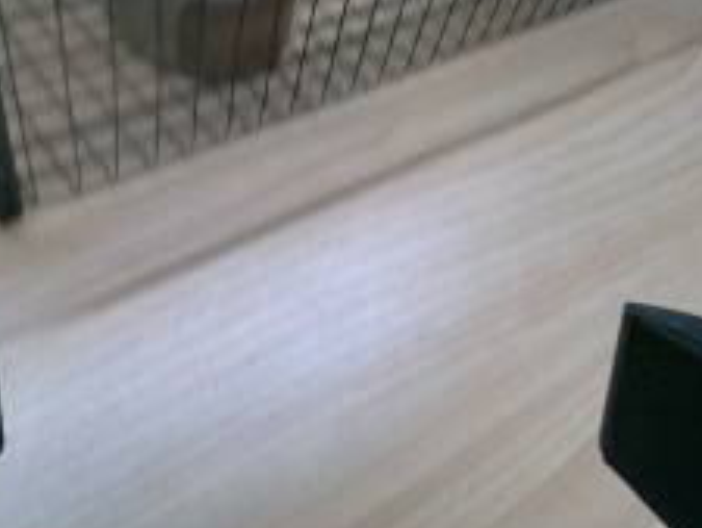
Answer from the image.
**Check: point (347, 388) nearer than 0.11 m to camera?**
No

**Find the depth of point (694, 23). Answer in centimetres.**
About 33.6 cm

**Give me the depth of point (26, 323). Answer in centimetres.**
About 16.7 cm

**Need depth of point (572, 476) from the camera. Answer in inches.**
About 7.2 in

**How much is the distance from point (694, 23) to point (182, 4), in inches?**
About 9.4 in

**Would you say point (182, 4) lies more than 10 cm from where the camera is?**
Yes

